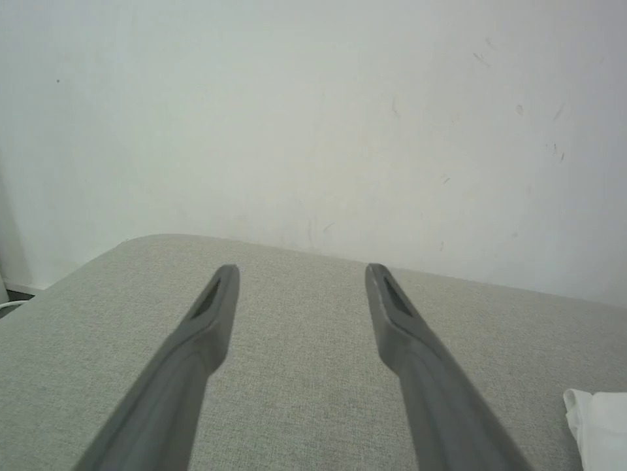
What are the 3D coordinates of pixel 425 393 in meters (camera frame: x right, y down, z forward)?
(0.022, 0.031, 0.063)

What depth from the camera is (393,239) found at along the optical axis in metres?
0.65

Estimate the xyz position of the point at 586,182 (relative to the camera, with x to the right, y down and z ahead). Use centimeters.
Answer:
(48.2, -9.4, 55.4)

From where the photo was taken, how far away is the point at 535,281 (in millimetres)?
643

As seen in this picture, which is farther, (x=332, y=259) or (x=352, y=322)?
(x=332, y=259)

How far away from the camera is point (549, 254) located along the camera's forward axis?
61.7 cm

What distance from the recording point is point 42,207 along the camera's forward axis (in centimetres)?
73.2

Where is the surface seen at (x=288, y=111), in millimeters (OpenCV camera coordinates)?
(-46, -221, 569)

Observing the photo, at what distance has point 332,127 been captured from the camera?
572 mm

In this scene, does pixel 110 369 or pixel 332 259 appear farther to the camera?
pixel 332 259

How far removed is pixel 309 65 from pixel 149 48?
0.29 m

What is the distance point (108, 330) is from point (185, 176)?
413mm

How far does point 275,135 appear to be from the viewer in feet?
1.94

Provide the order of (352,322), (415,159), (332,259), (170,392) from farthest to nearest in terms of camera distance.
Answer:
(415,159) → (332,259) → (352,322) → (170,392)

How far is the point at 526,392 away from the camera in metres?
0.27

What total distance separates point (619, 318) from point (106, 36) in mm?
901

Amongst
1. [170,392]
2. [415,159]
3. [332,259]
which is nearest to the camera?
[170,392]

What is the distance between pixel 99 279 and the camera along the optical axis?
389mm

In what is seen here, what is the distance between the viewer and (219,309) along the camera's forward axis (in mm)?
82

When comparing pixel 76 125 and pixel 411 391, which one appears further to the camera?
pixel 76 125

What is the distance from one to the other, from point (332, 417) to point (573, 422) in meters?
0.19

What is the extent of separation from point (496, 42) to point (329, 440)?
0.58 metres

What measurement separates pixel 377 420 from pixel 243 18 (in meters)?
0.59
